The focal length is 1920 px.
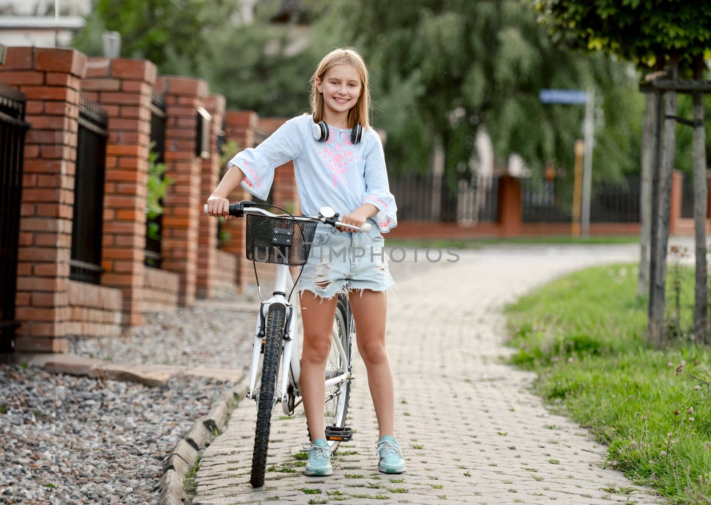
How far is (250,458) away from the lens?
357 inches

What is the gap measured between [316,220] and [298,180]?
93 cm

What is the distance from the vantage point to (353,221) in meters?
7.74

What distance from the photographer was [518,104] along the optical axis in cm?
4841

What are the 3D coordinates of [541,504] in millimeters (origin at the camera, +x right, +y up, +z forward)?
(724, -980, 7461)

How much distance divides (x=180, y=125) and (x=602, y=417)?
1010 cm

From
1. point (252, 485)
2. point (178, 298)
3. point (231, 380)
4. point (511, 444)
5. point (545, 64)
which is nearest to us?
point (252, 485)

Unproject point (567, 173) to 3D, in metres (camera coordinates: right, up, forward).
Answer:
(5.81, 2.17, 52.44)

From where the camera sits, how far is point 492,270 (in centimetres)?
3130

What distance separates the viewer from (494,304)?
23203 millimetres

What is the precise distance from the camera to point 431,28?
47.4 m

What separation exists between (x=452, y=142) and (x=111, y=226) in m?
34.8

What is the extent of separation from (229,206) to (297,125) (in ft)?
2.83

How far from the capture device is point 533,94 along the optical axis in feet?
163

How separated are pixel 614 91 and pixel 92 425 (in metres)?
40.8

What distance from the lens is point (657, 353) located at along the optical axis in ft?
42.9

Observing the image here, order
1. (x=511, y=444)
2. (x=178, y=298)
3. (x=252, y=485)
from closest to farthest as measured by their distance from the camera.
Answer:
(x=252, y=485) < (x=511, y=444) < (x=178, y=298)

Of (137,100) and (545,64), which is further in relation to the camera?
(545,64)

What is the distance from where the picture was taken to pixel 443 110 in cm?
5069

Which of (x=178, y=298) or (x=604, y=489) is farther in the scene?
(x=178, y=298)

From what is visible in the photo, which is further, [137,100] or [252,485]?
[137,100]

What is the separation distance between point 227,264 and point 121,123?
24.1 feet

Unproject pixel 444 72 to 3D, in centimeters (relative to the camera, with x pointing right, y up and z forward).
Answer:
(224, 452, 4822)
